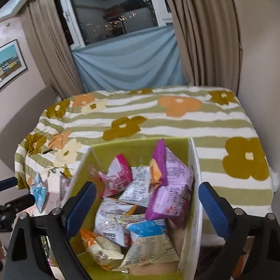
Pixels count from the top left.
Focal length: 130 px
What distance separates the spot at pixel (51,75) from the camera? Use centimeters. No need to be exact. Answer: Looks like 124 cm.
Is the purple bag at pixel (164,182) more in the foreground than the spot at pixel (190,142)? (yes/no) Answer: yes
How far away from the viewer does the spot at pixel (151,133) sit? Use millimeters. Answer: I'd say 740 mm.
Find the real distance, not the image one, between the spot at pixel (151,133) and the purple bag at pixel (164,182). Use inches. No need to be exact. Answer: I get 22 in.
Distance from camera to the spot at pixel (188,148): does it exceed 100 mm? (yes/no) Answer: yes
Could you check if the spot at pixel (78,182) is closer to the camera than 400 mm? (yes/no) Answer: yes
